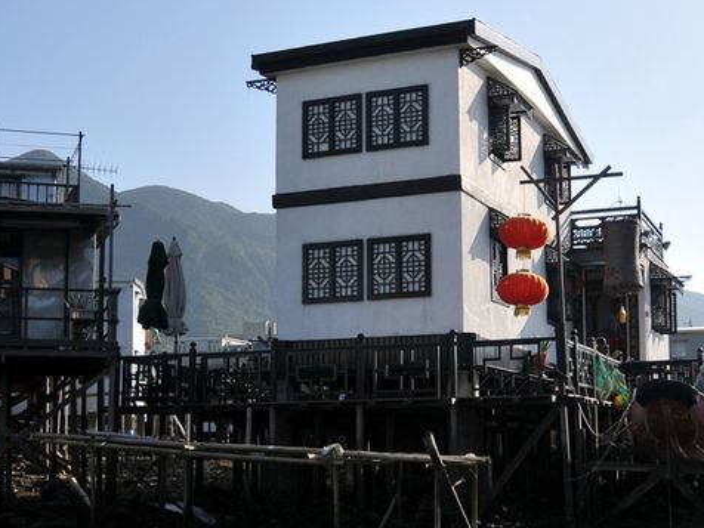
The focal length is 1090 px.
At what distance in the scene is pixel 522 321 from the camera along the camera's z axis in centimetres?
2670

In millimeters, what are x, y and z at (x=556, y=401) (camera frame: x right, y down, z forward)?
(3840, 2585, 20397)

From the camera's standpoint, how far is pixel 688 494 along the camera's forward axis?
20.2m

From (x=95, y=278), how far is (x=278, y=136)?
5602 millimetres

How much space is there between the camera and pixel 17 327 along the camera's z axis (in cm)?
2135

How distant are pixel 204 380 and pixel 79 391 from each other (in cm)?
296

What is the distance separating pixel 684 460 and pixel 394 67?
34.6ft

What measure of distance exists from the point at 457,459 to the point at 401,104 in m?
9.26

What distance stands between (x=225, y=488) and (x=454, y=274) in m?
8.24

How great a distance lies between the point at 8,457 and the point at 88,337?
280cm

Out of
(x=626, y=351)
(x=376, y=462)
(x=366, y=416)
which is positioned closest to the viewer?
(x=376, y=462)

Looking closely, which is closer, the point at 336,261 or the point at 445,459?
the point at 445,459

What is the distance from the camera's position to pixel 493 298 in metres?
24.8

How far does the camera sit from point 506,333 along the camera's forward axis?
2551cm

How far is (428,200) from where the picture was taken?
23749 millimetres

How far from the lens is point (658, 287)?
35.3m

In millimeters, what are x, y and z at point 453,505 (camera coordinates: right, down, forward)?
(1776, 4228, 18906)

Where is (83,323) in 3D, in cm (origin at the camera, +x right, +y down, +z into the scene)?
(-529, 116, 2125)

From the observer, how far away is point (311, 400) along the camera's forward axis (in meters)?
21.1

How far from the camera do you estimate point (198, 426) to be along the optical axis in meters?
24.5

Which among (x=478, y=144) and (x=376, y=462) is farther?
(x=478, y=144)

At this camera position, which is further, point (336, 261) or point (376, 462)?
point (336, 261)

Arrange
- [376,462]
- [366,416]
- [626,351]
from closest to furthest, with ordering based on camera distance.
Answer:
[376,462]
[366,416]
[626,351]
